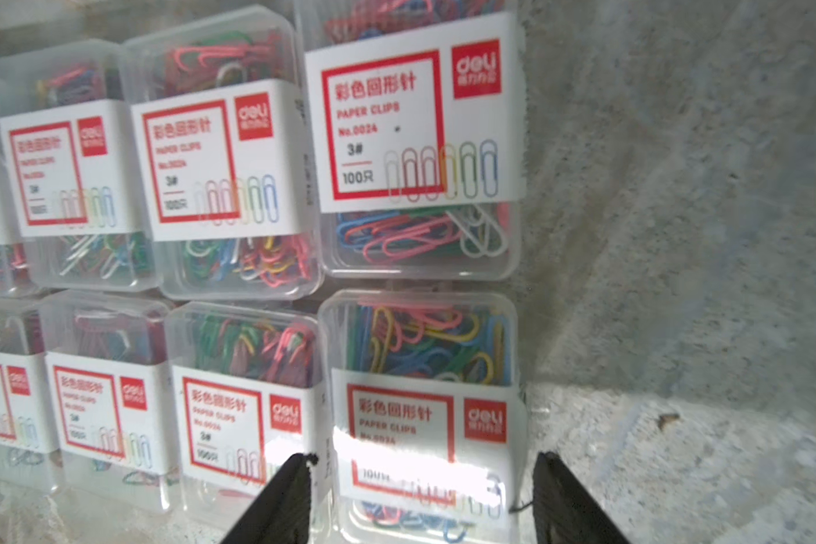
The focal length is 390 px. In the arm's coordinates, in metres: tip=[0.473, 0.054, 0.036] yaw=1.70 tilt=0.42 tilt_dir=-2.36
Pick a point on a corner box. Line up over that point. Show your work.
Corner box: at (427, 344)
Going straight down, the gripper lands at: (421, 467)
Gap right in the picture ≈ 0.001 m
Gap up in the picture ≈ 0.030 m
Picture right, in the arm's axes = (cos(yaw), sin(yaw)) = (cos(1.70), sin(1.70)) = (-0.129, 0.992)
Picture up, in the arm's axes = (-sin(yaw), cos(yaw)) = (-0.992, -0.129)
Move = gap right × picture right + gap up × picture up = 0.001 × (-0.129, 0.992) + 0.030 × (-0.992, -0.129) = (-0.030, -0.003) m
Goal = tip + move = (0.473, 0.054) + (-0.030, -0.003) = (0.443, 0.051) m
Distance to move = √((-0.030)² + (-0.003)²) = 0.030 m
Already lined up (within 0.02 m)? 0.030 ≥ 0.02, so no
